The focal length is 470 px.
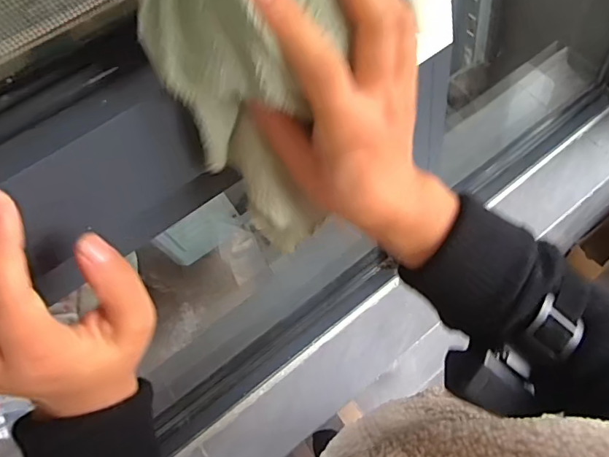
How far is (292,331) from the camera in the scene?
0.741m

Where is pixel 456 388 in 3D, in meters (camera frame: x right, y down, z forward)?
(0.094, 0.098, 0.283)

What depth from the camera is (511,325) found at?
0.919ft

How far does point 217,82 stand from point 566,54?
93.1 cm

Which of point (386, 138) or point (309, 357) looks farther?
point (309, 357)

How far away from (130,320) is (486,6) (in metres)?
0.826

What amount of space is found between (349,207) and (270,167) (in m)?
0.049

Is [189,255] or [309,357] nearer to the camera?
[309,357]

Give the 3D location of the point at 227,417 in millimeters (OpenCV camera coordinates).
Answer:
(-104, 270, 717)

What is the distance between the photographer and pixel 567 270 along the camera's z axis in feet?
0.932

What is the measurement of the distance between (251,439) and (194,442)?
82 mm

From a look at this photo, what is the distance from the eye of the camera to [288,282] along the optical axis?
0.966 metres

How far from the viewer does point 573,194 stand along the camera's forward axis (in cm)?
76.0

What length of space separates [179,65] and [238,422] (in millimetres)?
602

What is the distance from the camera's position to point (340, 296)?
72.2 centimetres

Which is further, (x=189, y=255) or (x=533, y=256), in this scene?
(x=189, y=255)

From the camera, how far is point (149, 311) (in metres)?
0.276

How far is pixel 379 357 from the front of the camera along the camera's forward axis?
0.698 meters

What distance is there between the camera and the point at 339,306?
0.725 m

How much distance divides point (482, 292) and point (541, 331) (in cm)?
4.2

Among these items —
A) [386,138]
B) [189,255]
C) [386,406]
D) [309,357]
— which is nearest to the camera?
[386,138]

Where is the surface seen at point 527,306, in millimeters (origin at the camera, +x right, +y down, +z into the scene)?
(138, 48, 274)

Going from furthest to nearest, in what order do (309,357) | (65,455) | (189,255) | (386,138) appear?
(189,255), (309,357), (65,455), (386,138)
